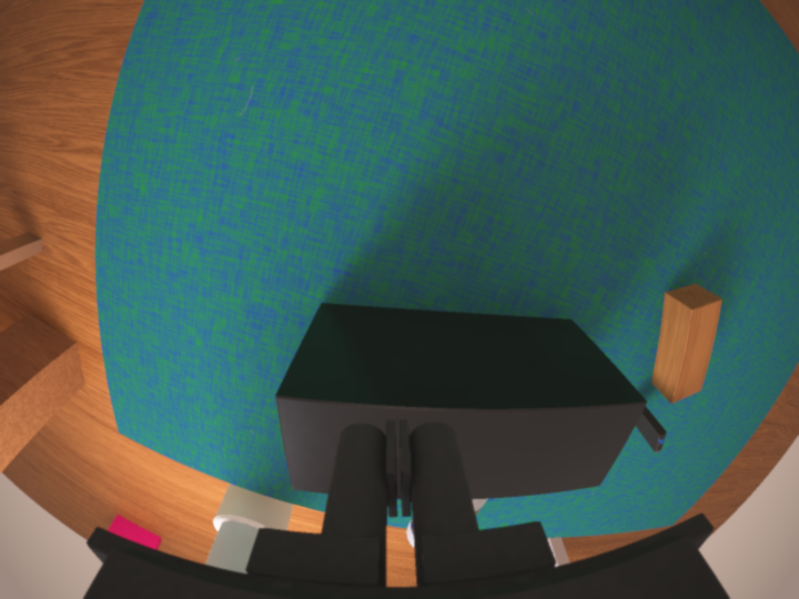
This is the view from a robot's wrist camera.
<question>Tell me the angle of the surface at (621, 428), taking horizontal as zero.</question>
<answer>0°.</answer>
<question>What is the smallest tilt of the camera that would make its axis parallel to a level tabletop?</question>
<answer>68°.</answer>
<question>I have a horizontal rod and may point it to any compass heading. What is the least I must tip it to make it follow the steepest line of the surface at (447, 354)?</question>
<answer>90°.</answer>
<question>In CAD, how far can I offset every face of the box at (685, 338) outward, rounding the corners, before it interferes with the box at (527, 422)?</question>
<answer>9.2cm.</answer>
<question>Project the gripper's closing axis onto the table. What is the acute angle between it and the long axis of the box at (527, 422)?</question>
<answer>5°.</answer>
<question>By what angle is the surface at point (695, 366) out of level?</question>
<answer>0°.</answer>
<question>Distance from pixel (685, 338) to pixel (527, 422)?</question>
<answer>17.7cm.</answer>
